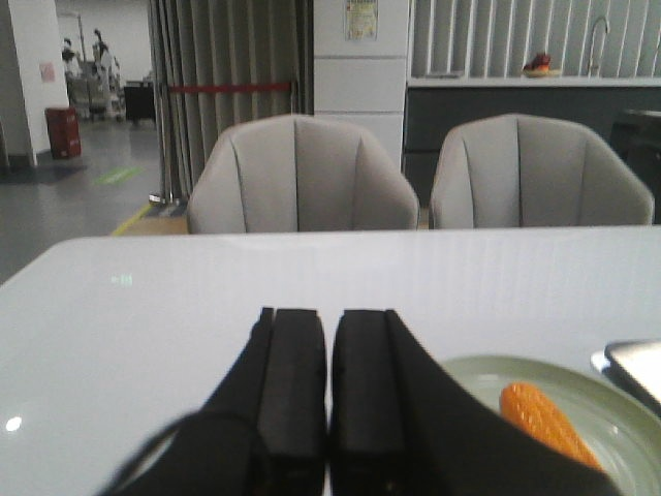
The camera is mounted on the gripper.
Query: Quick one: the spot at pixel 612,202 or the spot at pixel 481,364, which is farther out from the camera?
[a] the spot at pixel 481,364
[b] the spot at pixel 612,202
Result: [b]
Query: The spot at pixel 14,394: more than 300 millimeters from the lens or not?
[a] Yes
[b] No
Result: [a]
Query: Estimate the distance from the camera to the spot at pixel 338,204.
[a] 1149 millimeters
[b] 3704 millimeters
[c] 2063 millimeters
[d] 6651 millimeters
Result: [a]
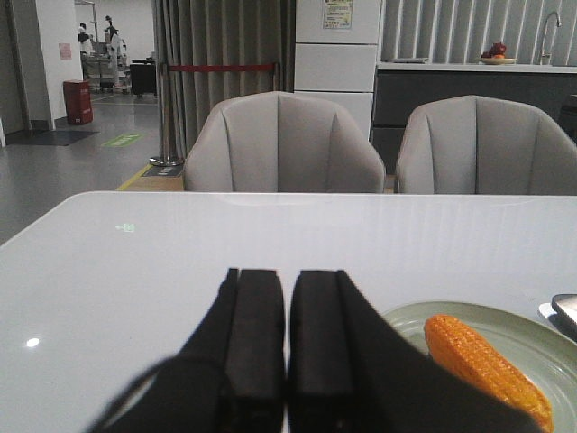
Query: Quick one: the spot at pixel 3,366 or the spot at pixel 240,180, which is farther out from the camera?
[a] the spot at pixel 240,180
[b] the spot at pixel 3,366
Result: [a]
Query: The spot at pixel 277,409: more than 160 millimeters from the lens or not?
[a] No
[b] Yes
Result: [a]
Query: Estimate the distance from the camera to the spot at pixel 447,210.
[a] 1158 millimeters
[b] 813 millimeters
Result: [b]
